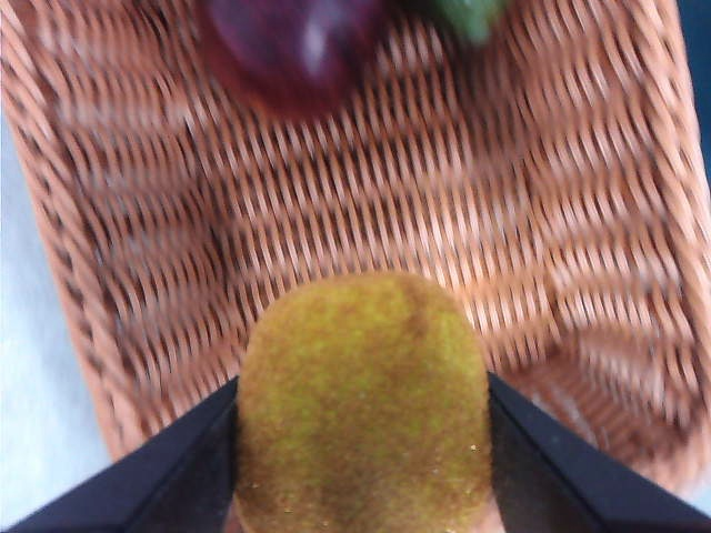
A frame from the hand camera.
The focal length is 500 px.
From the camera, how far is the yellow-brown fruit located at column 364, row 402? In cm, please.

I'd estimate 9.6 centimeters.

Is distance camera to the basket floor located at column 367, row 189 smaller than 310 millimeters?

yes

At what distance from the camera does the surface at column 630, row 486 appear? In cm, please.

Somewhere near 7.4 centimeters.

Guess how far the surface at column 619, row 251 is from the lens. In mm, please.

Depth: 171 millimeters.

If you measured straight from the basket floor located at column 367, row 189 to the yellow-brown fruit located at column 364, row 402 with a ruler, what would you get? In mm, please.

Close to 124 millimeters.

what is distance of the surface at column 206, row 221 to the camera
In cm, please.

Roughly 20.2 centimeters from the viewpoint.

